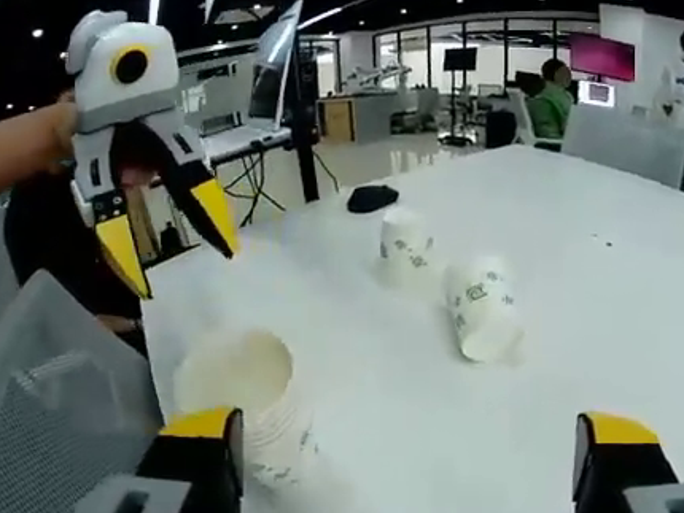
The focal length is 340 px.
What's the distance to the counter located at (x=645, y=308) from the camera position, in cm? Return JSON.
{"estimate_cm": 27.2}
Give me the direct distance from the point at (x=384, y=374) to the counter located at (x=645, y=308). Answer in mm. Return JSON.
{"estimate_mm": 320}
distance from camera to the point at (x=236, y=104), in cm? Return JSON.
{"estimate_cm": 510.6}
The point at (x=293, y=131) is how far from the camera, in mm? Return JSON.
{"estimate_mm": 706}
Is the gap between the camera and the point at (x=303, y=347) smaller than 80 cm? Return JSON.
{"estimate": true}
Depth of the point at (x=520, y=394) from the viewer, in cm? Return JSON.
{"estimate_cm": 23.1}
